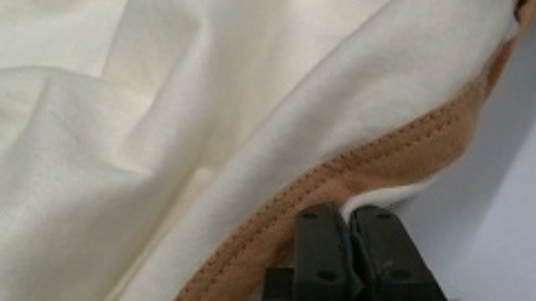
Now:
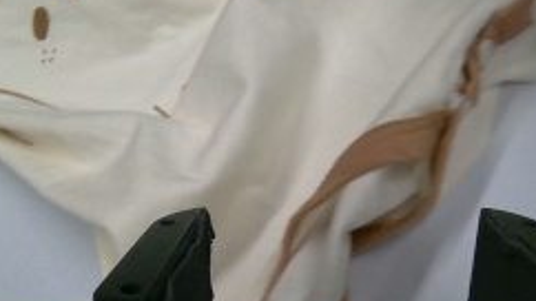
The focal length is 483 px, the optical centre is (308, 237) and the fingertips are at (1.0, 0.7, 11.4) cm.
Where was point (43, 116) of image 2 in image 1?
out of view
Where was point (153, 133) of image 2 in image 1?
[69, 97]
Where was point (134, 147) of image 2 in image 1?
[37, 116]
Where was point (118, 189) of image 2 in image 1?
[7, 182]
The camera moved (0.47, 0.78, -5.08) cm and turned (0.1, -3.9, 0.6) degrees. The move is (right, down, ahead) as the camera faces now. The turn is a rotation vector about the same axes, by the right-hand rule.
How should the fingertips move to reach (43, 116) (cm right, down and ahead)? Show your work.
Match in image 1: out of view, so can't triangulate
Depth by eye: about 20.1 cm
Right of the camera = (x - centre x) * depth / focal length = (43 - 308) * 20.1 / 483 = -11.0 cm
Down from the camera = (y - centre y) * depth / focal length = (116 - 237) * 20.1 / 483 = -5.0 cm
Offset = (right, down, depth) - fingertips = (-11.0, -5.0, 20.1) - (1.0, 0.7, 11.4) = (-12.0, -5.7, 8.7) cm
Between the fingers? no
